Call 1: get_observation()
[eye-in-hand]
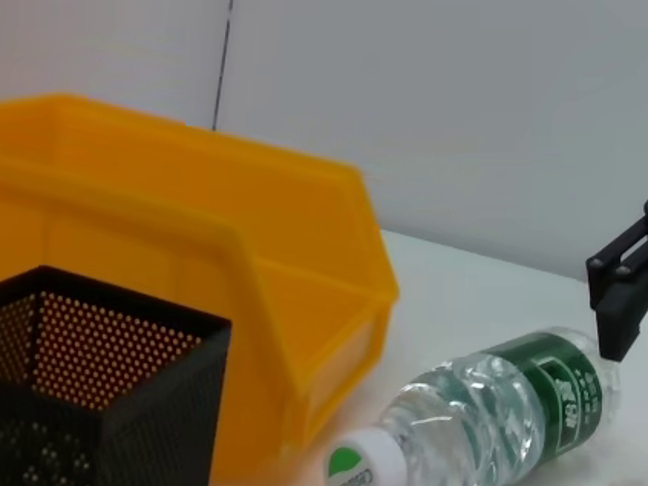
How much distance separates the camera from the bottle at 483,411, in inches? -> 15.4
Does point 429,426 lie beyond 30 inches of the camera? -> nope
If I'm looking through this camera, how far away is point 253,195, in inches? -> 19.2
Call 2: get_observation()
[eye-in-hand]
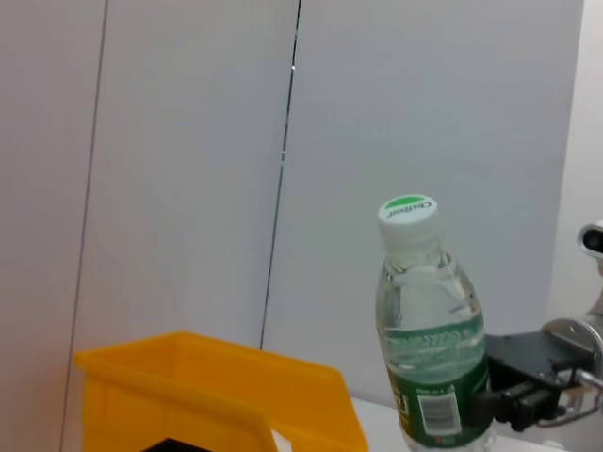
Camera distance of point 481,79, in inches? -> 31.7
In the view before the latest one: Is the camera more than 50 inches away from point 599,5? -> nope
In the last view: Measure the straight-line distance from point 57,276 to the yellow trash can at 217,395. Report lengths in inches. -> 7.7
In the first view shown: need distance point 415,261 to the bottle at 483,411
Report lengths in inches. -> 13.6
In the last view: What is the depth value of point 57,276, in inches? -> 20.1
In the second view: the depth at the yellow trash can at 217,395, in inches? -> 16.3
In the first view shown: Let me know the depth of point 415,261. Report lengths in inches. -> 28.8
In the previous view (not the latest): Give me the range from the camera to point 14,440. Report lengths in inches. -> 9.5
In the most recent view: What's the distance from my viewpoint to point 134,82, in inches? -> 22.6
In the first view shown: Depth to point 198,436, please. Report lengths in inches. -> 11.3
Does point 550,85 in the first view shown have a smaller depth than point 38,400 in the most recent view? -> nope
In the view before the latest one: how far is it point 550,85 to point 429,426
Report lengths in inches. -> 17.4
